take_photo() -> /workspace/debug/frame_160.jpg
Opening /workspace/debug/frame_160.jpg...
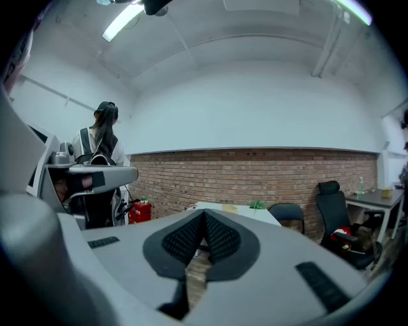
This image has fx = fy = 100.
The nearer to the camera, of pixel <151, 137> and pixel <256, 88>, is pixel <256, 88>.
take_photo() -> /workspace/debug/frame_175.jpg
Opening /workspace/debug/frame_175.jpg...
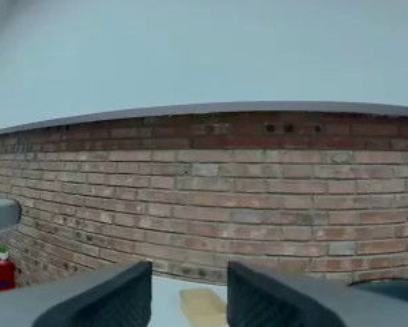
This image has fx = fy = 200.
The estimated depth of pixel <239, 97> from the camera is 69.6 cm.
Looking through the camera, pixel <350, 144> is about 72.4 cm away.
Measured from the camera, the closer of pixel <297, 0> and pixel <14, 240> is pixel <297, 0>.
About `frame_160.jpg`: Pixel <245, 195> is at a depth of 104.1 cm.
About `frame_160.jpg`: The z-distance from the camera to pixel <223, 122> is 110.6 cm.
